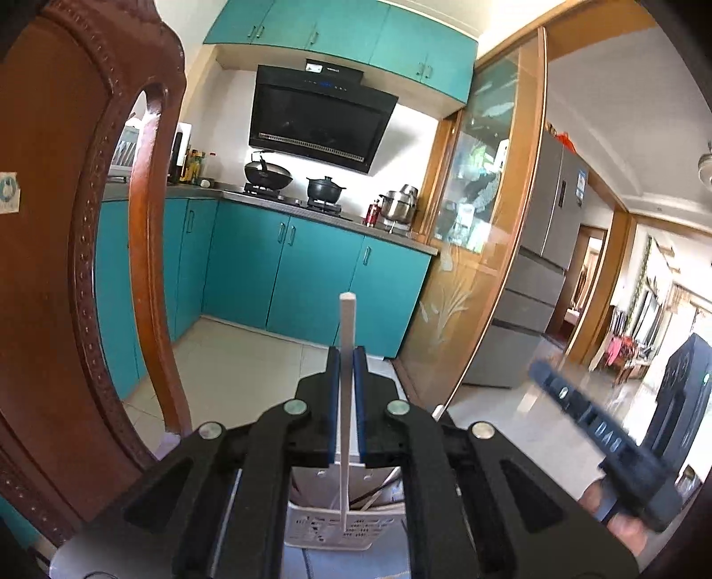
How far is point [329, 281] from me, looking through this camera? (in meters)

1.532 meters

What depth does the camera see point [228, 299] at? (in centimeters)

150.4 centimeters

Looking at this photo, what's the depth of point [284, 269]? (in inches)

58.5 inches

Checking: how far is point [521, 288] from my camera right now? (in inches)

58.2 inches

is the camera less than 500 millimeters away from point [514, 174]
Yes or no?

No

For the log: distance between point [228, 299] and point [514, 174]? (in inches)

63.5 inches

